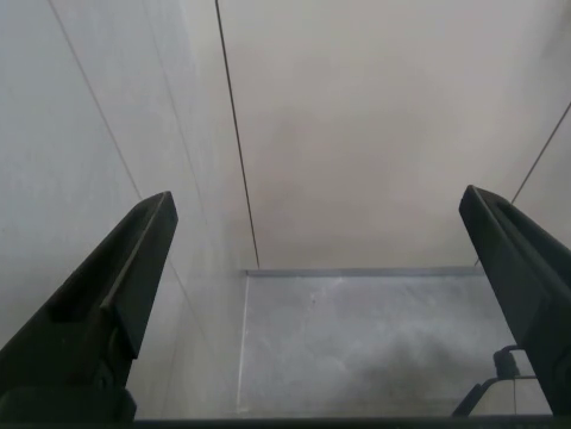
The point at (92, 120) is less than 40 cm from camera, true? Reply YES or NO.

YES

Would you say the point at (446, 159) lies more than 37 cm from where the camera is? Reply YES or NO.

YES

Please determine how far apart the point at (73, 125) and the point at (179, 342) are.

approximately 25.2 cm

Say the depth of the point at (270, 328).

approximately 76.6 cm

